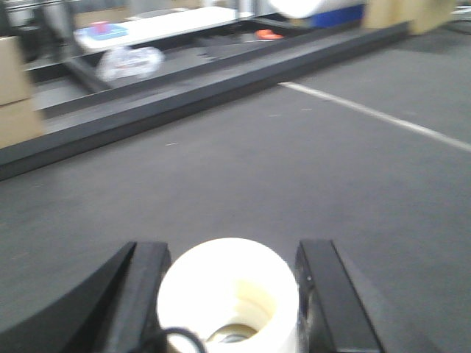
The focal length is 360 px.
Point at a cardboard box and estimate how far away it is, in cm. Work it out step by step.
Position in the image: (20, 123)
Opposite edges: (14, 103), (22, 140)
Size in the image = sqrt((22 - 14)^2 + (140 - 103)^2) = 38 px
Real size ≈ 8.0 cm
Distance = focal length * real size / size in the image = 360 * 8.0 / 38 = 75.8 cm
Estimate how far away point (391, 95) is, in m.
1.025
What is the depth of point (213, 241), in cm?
27.3
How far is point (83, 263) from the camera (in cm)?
56.0
